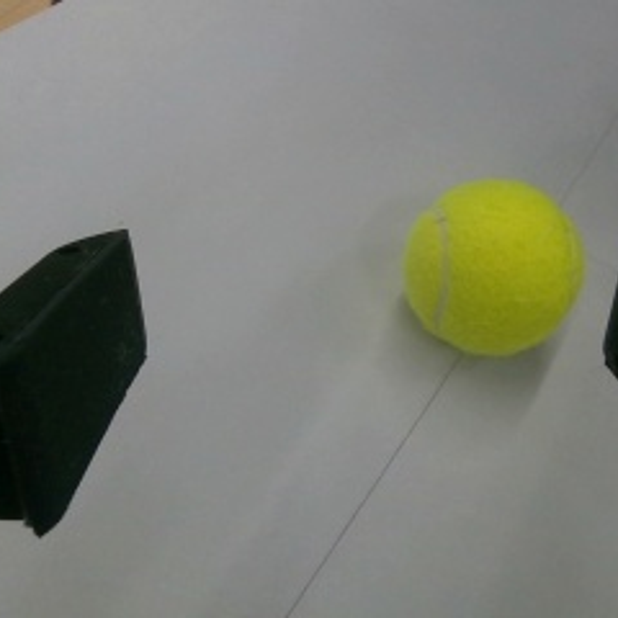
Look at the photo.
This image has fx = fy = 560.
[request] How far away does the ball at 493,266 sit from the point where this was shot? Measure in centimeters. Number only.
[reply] 18.6
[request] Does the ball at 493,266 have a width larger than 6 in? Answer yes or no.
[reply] No
